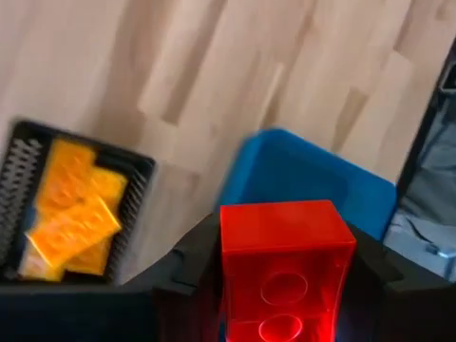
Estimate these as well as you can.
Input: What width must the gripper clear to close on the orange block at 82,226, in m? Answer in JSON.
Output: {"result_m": 0.037}
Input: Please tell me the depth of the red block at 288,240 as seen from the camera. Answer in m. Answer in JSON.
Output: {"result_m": 0.077}
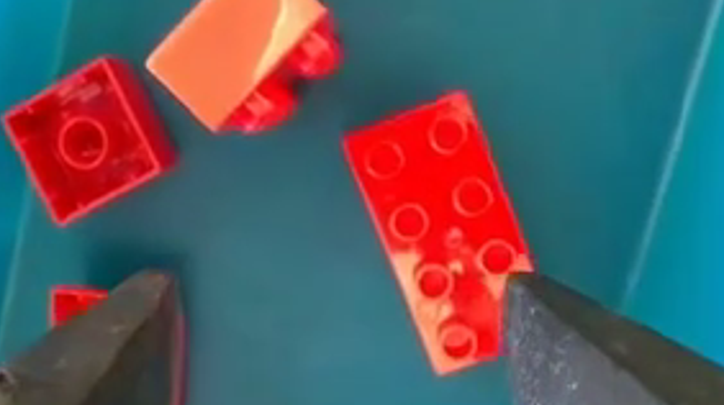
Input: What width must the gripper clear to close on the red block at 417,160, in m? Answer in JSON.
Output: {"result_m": 0.031}
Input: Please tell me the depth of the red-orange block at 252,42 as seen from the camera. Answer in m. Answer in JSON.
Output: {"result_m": 0.157}
